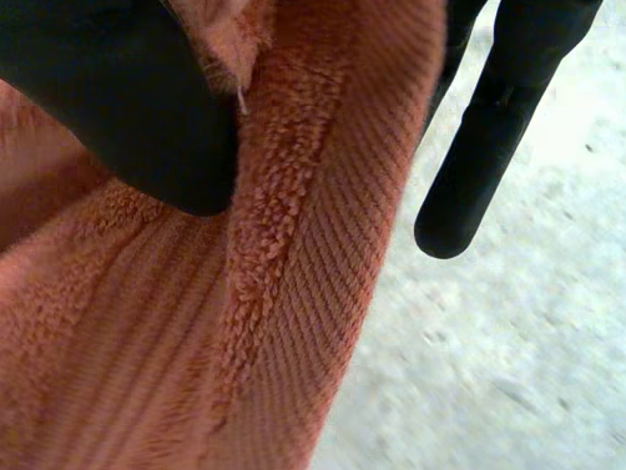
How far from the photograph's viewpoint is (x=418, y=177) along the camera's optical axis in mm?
811

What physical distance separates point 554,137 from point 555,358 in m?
0.343

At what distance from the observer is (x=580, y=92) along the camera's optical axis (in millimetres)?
807

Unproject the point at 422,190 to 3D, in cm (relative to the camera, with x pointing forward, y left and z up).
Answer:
(80.2, -17.5, 7.2)

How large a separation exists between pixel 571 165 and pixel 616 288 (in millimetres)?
197

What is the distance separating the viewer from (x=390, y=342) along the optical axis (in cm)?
73.2

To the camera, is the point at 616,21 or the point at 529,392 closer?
the point at 529,392

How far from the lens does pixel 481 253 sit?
29.62 inches

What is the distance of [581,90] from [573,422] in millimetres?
512

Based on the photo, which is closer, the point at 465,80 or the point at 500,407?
the point at 500,407

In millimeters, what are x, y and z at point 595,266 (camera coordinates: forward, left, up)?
(723, -408, -45)

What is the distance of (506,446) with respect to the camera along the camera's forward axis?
66.7 centimetres

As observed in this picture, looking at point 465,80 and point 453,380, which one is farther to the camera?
point 465,80

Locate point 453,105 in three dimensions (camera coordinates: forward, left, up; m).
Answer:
(0.840, -0.235, 0.218)

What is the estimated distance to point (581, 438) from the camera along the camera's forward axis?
2.159 ft

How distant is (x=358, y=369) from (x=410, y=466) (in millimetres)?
148

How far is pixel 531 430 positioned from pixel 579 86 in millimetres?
541

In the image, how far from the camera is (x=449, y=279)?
0.747m

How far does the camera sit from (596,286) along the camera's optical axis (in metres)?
0.715

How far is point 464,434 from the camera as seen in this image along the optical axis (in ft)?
2.228

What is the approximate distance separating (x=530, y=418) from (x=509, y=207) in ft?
1.006
